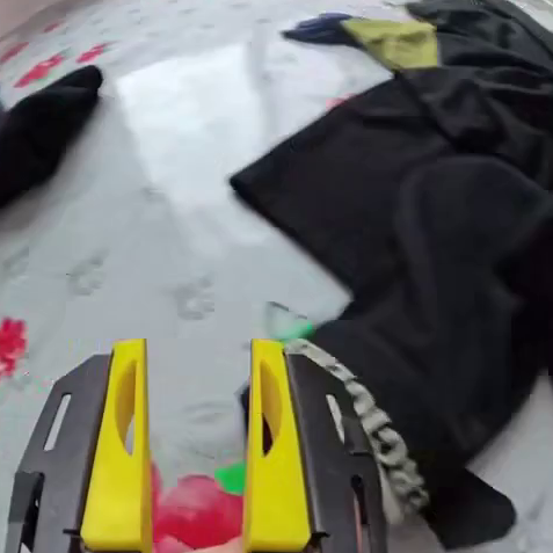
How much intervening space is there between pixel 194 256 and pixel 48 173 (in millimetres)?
308

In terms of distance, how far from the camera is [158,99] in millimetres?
472

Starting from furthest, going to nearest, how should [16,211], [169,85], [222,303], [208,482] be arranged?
[169,85], [16,211], [222,303], [208,482]

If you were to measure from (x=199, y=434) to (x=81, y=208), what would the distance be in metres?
0.32

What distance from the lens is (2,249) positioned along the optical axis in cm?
35.6

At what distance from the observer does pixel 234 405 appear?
24.3 cm

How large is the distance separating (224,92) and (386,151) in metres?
0.25

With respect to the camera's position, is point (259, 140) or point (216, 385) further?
point (259, 140)

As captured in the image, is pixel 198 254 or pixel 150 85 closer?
pixel 198 254

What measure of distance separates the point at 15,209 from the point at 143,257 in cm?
28.0

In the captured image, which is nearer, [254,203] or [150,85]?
[254,203]

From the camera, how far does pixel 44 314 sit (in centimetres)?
29.9

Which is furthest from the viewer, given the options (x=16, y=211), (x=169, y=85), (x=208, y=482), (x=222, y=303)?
(x=169, y=85)

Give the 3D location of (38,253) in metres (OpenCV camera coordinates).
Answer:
(-0.297, -0.044, 0.344)

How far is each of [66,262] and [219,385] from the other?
240 millimetres

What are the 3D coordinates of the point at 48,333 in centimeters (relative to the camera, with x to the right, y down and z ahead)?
(-24.2, 5.3, 28.6)

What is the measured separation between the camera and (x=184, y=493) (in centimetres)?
21.1

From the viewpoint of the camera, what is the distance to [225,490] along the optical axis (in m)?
0.21

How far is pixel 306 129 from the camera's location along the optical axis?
1.264ft

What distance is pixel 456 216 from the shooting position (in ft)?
1.04

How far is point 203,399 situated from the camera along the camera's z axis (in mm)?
250

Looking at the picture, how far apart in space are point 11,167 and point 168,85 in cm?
28.6

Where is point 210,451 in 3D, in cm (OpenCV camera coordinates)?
(-4.7, 13.7, 22.8)
